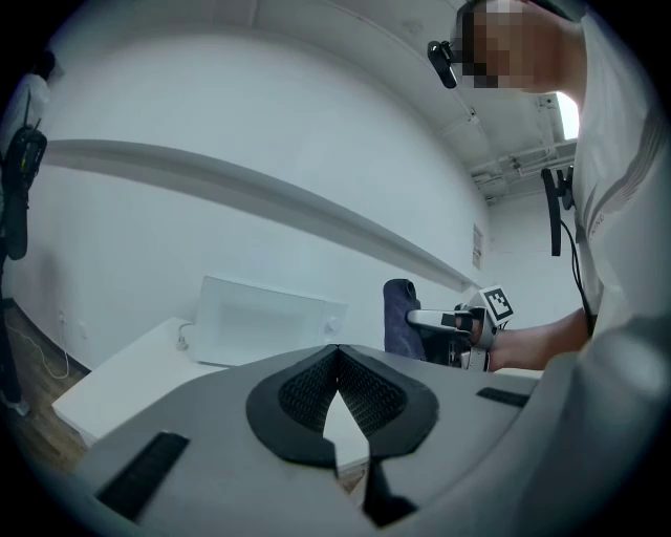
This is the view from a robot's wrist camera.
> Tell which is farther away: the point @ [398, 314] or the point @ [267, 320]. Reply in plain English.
The point @ [267, 320] is farther.
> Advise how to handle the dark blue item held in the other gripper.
Grip it gently but firmly.
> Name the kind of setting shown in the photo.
A plain, white-walled indoor room.
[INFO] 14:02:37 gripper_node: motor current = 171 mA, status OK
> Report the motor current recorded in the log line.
The motor current recorded is 171 mA.
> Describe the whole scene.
A wide fisheye view looks out over a gripper with dark, textured jaws in a white room. On the right, a person in a white top with a device on their head holds another gripper with a black-and-white marker and a dark blue item. A white table and a pale panel are in the middle, and another person is partly visible at the left edge.
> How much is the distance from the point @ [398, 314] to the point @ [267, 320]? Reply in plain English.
That's roughly 14.2 in.
